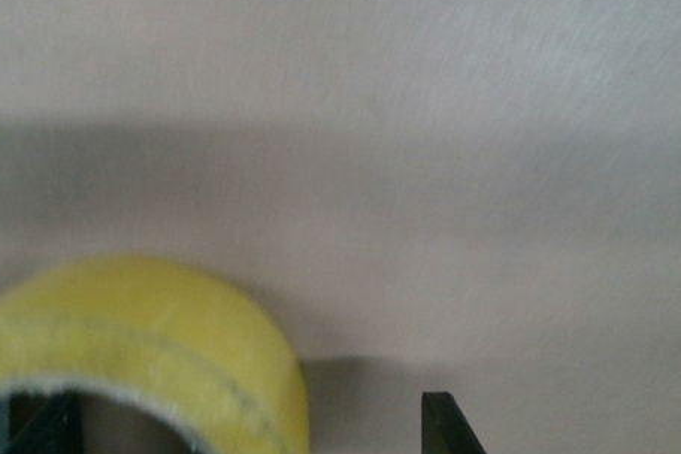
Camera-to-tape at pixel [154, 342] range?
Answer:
118 millimetres
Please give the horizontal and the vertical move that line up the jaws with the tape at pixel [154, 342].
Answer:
left by 17 millimetres; up by 35 millimetres
